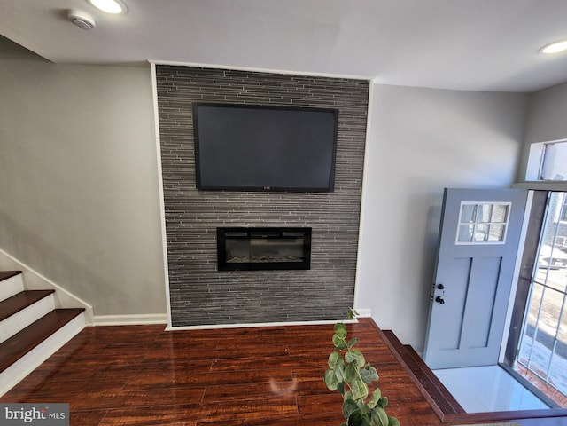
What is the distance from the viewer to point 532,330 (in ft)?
7.47

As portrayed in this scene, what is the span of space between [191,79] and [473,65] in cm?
229

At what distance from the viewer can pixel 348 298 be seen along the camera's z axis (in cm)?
229

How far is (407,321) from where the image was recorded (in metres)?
2.42

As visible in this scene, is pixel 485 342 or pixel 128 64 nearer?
pixel 128 64

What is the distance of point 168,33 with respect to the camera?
142cm

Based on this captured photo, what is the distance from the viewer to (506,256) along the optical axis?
2215 mm

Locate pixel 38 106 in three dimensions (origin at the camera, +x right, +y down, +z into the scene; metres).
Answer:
(-2.15, -0.94, 1.88)

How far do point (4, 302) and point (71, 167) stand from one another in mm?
1338

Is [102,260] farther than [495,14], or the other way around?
[102,260]

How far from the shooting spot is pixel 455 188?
211 cm

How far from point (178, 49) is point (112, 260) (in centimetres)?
200

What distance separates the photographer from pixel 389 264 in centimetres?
234

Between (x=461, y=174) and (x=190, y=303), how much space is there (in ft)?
10.1

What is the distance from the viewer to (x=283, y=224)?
2.13 metres

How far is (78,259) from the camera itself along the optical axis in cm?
210

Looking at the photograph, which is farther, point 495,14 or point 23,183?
point 23,183

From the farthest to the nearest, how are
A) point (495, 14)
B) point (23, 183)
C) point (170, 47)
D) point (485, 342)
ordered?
point (485, 342), point (23, 183), point (170, 47), point (495, 14)

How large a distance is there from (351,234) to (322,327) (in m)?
1.01

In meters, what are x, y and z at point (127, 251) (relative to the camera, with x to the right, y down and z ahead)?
(-1.56, 0.38, 2.13)

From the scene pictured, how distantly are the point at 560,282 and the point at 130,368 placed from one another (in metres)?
3.98

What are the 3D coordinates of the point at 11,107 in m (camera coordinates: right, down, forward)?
(-2.35, -0.91, 1.86)

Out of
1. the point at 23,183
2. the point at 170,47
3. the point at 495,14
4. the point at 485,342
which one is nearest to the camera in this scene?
the point at 495,14
